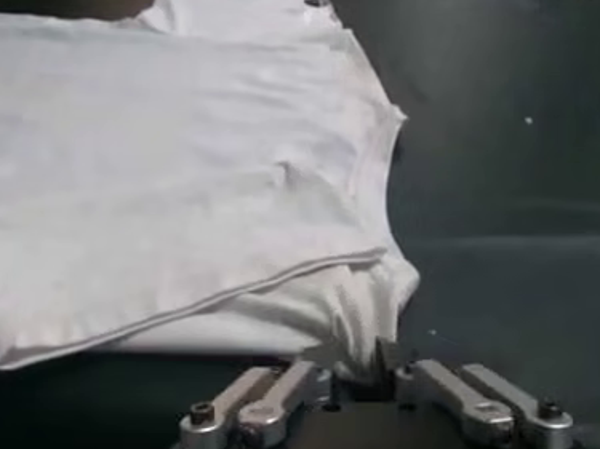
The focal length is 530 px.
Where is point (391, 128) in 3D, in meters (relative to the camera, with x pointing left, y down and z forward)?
(-0.066, -0.068, 0.373)

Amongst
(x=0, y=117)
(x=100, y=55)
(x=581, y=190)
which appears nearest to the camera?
(x=581, y=190)

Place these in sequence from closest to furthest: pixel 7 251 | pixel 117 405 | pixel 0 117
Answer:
1. pixel 117 405
2. pixel 7 251
3. pixel 0 117

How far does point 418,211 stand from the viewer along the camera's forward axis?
31.7cm

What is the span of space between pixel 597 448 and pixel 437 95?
298 millimetres

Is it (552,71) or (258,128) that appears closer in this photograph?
(258,128)

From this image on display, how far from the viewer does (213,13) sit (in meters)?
0.539

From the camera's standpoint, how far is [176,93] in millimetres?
399

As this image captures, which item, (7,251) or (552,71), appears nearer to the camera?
(7,251)

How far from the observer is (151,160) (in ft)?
1.081

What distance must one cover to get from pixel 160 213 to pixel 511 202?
0.695 feet

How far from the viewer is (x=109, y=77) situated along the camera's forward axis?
422mm

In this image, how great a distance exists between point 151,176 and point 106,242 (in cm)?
5.2

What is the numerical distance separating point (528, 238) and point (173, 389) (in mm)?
210

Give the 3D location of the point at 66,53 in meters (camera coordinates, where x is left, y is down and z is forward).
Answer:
(0.199, -0.146, 0.462)

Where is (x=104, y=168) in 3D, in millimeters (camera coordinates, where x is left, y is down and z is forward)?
(117, -34, 324)

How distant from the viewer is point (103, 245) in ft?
0.924

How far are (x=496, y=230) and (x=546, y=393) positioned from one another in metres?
0.107

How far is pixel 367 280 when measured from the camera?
25.9 cm

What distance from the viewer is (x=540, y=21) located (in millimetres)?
543

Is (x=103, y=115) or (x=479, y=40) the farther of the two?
(x=479, y=40)

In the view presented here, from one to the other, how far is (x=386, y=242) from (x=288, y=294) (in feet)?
0.213

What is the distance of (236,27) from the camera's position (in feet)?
1.686
